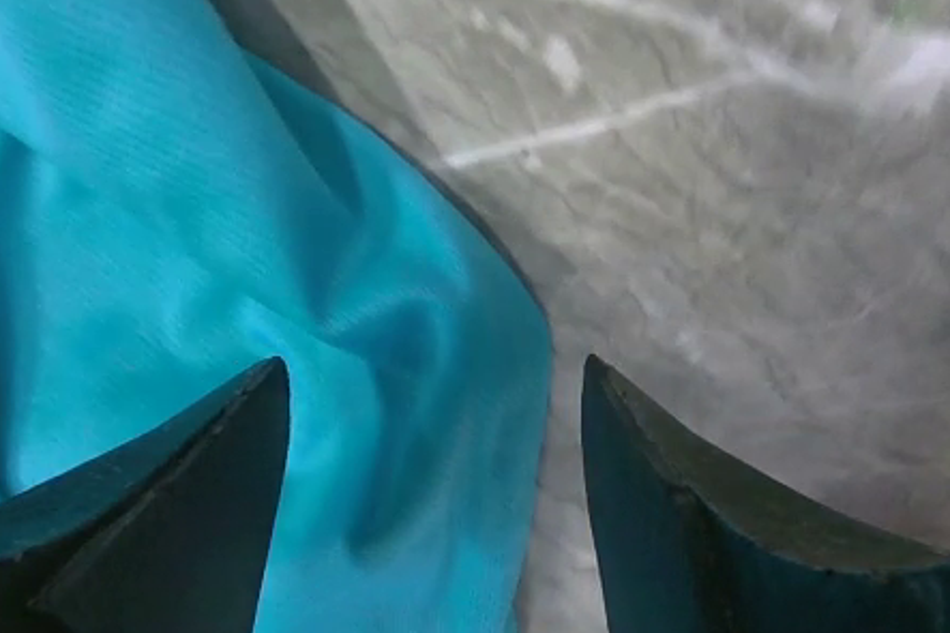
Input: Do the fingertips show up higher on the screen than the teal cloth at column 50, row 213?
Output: No.
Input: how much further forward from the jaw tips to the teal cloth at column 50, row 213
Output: 3.4cm ahead.
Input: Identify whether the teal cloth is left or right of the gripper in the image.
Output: Left, no doubt.
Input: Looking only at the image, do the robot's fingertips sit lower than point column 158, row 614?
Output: No.
